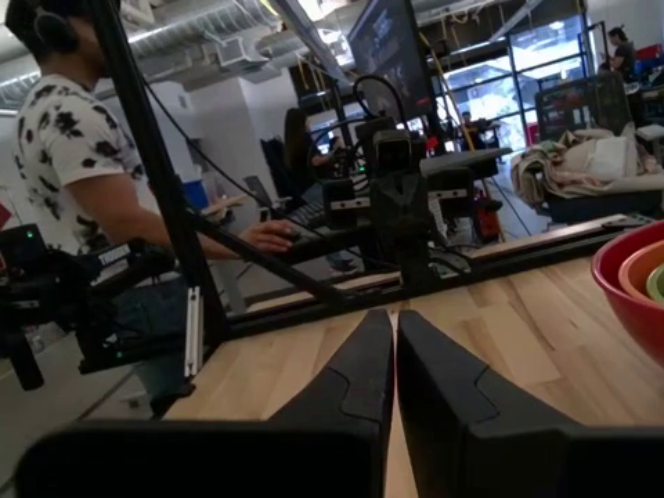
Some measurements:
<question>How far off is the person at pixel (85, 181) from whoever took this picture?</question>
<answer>0.96 meters</answer>
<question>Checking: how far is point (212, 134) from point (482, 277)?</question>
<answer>4.37 meters</answer>
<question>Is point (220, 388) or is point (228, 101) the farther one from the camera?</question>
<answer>point (228, 101)</answer>
